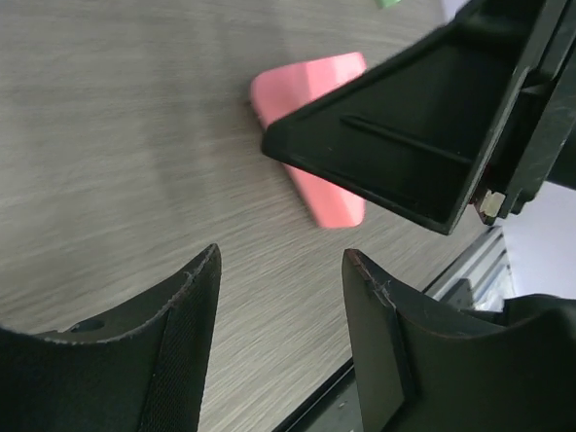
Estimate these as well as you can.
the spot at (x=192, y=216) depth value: 23.2 centimetres
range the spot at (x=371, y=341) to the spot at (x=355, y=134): 7.0 centimetres
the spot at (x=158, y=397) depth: 8.0 centimetres
